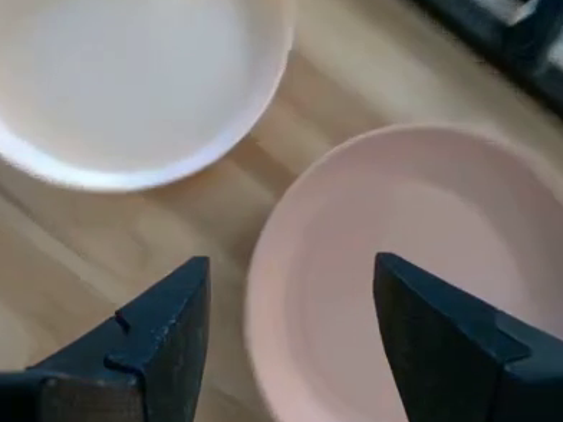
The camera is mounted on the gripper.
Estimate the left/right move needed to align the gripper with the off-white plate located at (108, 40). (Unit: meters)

0.090 meters left

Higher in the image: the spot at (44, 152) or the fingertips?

the spot at (44, 152)

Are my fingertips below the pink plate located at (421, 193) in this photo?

yes

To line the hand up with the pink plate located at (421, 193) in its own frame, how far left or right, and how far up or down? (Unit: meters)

0.089 meters right, then 0.039 meters down

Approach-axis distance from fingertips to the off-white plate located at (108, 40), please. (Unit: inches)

7.0 inches

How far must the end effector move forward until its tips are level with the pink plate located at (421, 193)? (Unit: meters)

0.160 meters

